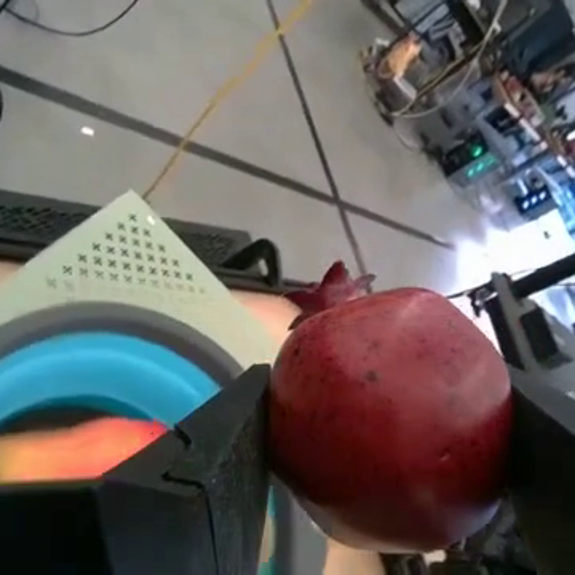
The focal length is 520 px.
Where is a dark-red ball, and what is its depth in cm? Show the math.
Location: (388, 406)
Endpoints: (269, 394), (509, 428)
Size in the image = √((509 - 269)² + (428 - 394)²) = 242 px
Actual size ≈ 4.2 cm
Depth = focal length · actual size / size in the image = 520 · 4.2 / 242 = 9.0 cm
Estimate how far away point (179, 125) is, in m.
2.36
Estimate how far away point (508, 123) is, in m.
4.52
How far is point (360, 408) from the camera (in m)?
0.08
